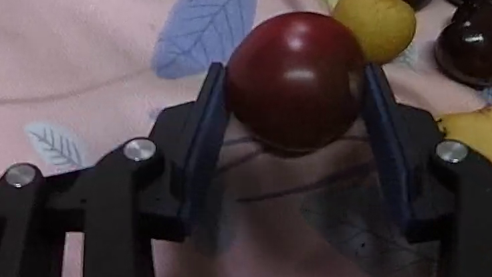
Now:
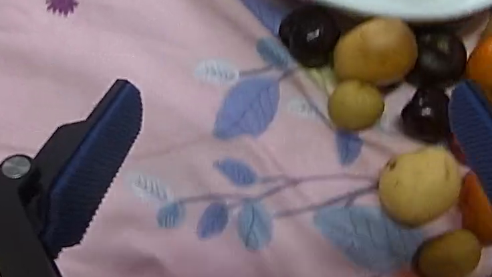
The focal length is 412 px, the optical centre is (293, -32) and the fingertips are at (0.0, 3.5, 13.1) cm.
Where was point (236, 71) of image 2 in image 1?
out of view
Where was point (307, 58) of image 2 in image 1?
out of view
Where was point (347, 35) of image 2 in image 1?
out of view
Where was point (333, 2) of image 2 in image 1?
out of view
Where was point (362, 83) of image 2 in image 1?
out of view
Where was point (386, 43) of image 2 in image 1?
out of view
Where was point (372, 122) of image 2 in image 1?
[396, 50]
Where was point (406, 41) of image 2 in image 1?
out of view
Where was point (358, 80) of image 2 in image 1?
out of view
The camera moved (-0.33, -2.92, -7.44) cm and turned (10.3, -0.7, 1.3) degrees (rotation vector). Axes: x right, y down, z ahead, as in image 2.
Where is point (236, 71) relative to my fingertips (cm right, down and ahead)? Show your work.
In image 1: out of view, so can't triangulate
Depth by eye ≈ 22.6 cm
Right of the camera ≈ -3.2 cm
Down from the camera ≈ 5.8 cm
Offset = (right, down, depth) − fingertips = (-3.2, 5.8, 22.6) − (0.0, 3.5, 13.1) = (-3.2, 2.3, 9.5) cm
Would the fingertips close on that exact spot? no
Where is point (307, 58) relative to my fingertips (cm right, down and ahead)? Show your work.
In image 1: out of view, so can't triangulate
Depth by eye ≈ 22.3 cm
Right of the camera = (x − centre x) × depth / focal length = (307 − 293) × 22.3 / 412 = 0.8 cm
Down from the camera = (y − centre y) × depth / focal length = (58 − (-32)) × 22.3 / 412 = 4.9 cm
Offset = (right, down, depth) − fingertips = (0.8, 4.9, 22.3) − (0.0, 3.5, 13.1) = (0.8, 1.4, 9.2) cm
Would the fingertips close on that exact spot? no
